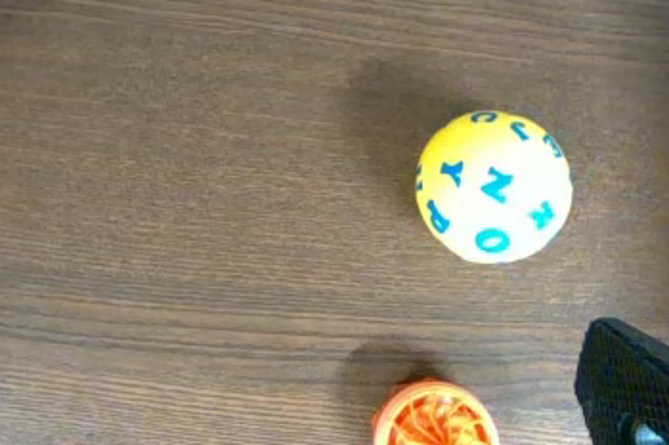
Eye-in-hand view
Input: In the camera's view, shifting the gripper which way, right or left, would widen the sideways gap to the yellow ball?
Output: left
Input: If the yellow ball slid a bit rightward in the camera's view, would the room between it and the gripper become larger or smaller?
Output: larger
